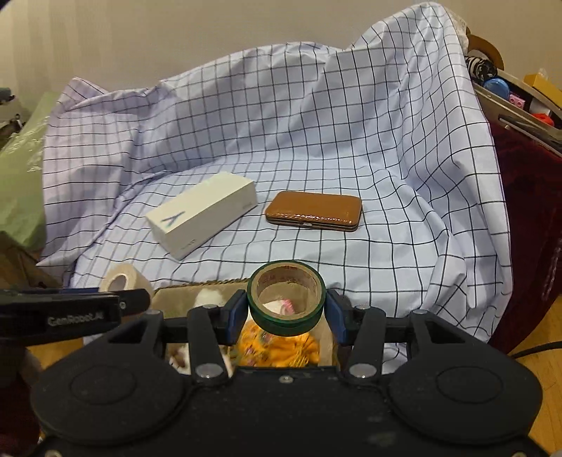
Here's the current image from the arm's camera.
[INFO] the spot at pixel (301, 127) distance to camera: 0.564 m
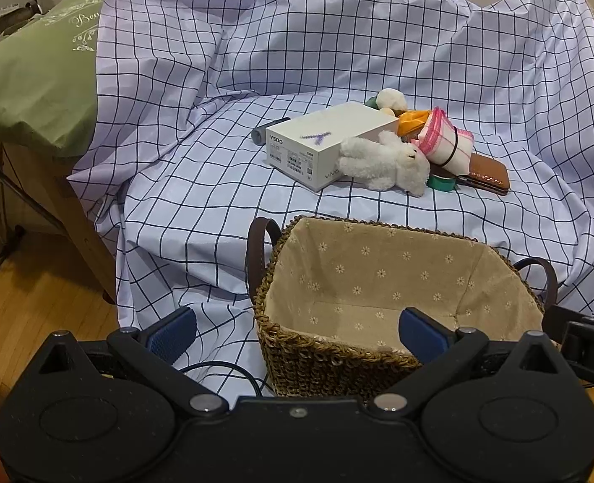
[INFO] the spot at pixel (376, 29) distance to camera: 0.502 m
